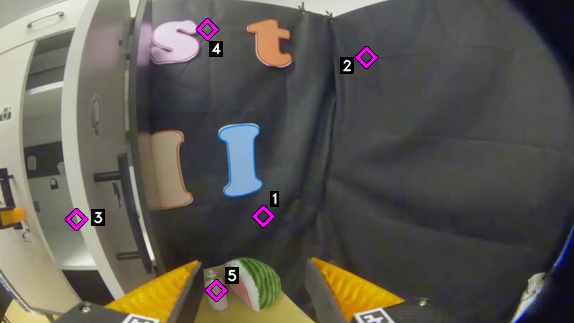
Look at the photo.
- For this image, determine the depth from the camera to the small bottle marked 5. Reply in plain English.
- I'd say 55.0cm.
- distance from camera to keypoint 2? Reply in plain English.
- Estimated at 75.4cm.
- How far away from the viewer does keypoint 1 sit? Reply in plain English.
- Around 87.3cm.
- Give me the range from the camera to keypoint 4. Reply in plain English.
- 72.2cm or so.
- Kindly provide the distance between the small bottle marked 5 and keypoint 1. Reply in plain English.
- Somewhere around 39.1cm.
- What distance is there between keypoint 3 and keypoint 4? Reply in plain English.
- I'd say 93.6cm.
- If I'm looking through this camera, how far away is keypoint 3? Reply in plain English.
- Around 45.2cm.
